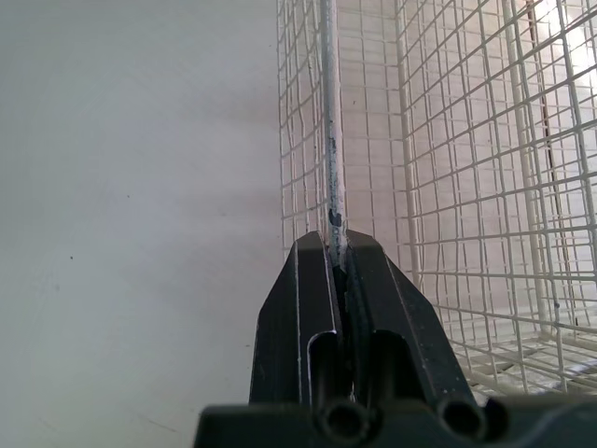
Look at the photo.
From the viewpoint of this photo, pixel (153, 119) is 0.176 meters away.
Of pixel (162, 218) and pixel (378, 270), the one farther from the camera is pixel (162, 218).
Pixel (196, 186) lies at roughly 0.178 meters from the camera.
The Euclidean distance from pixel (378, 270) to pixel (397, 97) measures 0.167 meters.
